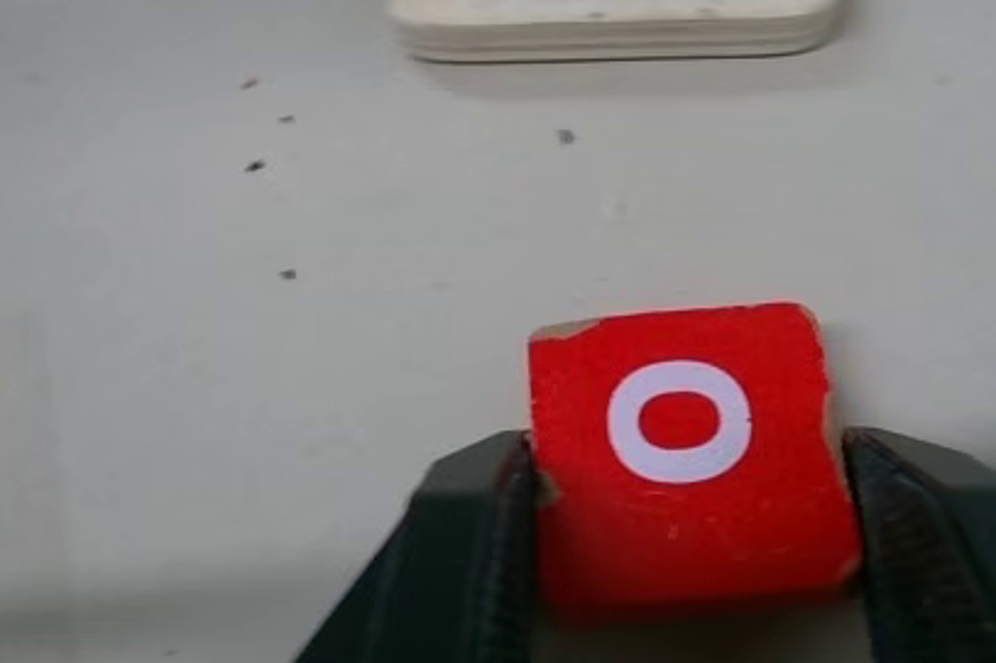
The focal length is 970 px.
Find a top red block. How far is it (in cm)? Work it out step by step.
Pixel: (688, 451)
Endpoints: (676, 312), (705, 605)
Apparent span = sqrt((705 - 676)^2 + (605 - 312)^2) = 294 px
Actual span: about 3.0 cm
Distance from the camera = focal length * actual span / apparent span = 970 * 3.0 / 294 = 9.9 cm
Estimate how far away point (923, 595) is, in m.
0.08
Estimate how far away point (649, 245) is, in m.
0.13
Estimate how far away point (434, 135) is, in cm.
13.8
